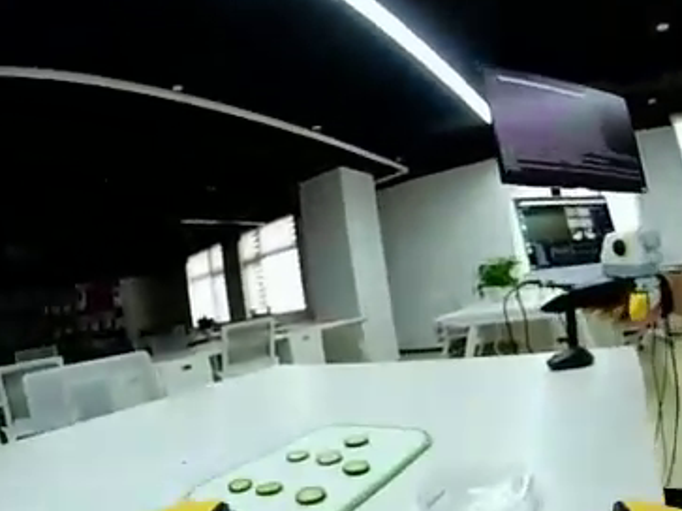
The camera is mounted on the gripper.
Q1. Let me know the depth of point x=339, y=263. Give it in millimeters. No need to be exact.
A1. 4750

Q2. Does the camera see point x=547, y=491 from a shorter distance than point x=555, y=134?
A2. Yep.

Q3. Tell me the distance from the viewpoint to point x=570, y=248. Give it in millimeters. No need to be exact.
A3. 994

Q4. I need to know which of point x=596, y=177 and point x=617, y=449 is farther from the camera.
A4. point x=596, y=177

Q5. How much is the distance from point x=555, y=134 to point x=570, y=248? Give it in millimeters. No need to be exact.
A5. 334

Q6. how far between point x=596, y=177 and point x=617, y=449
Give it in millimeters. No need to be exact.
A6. 912

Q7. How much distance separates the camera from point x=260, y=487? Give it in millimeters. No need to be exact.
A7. 377

